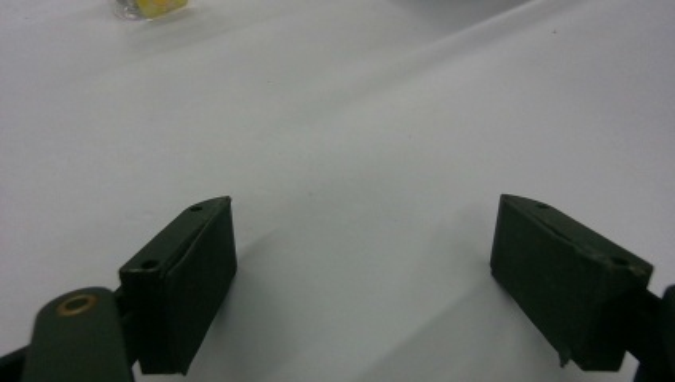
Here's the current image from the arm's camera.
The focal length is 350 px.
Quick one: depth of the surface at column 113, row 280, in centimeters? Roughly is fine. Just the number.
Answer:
10
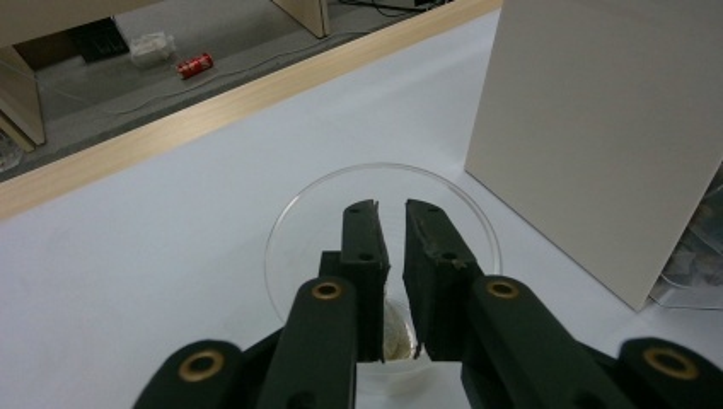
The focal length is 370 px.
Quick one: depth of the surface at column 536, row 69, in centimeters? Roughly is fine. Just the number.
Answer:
17
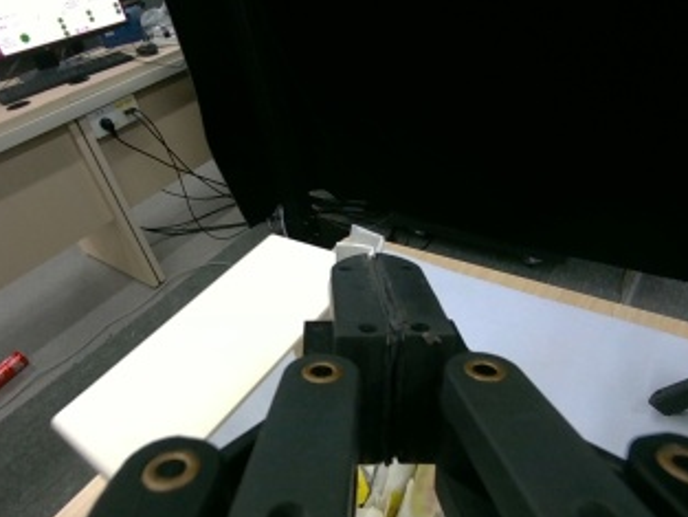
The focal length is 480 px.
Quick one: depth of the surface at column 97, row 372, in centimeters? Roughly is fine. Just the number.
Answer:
148
